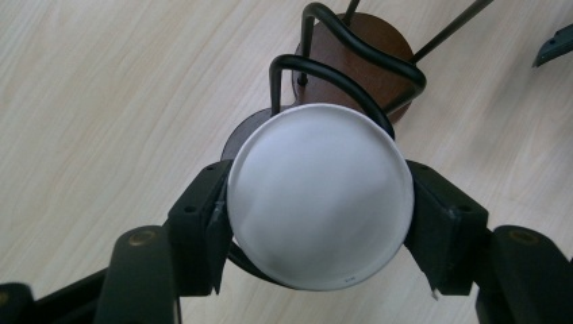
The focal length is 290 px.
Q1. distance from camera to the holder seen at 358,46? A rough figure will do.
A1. 128 mm.

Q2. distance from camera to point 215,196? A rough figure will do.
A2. 81 mm.

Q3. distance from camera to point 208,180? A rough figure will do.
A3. 86 mm.

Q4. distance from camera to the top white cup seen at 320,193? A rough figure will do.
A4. 83 mm.

